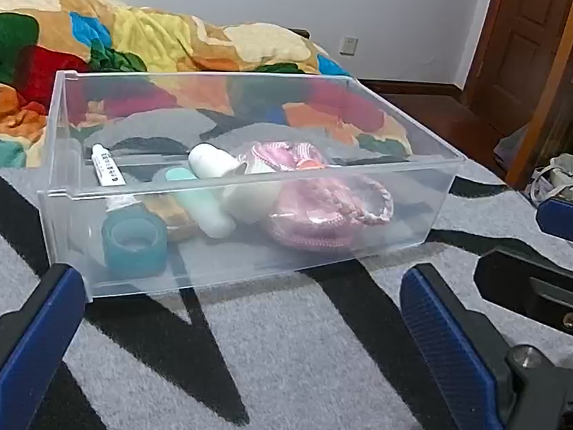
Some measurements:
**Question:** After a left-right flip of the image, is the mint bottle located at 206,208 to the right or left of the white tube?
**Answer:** Left

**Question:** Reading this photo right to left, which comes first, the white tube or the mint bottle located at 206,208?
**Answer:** The mint bottle

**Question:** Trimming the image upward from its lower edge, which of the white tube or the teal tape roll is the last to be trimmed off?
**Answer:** The white tube

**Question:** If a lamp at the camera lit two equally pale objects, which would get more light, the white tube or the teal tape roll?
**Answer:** The teal tape roll

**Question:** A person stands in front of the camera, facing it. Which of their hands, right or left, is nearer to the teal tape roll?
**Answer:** Right

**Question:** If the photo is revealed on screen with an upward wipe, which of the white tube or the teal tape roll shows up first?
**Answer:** The teal tape roll

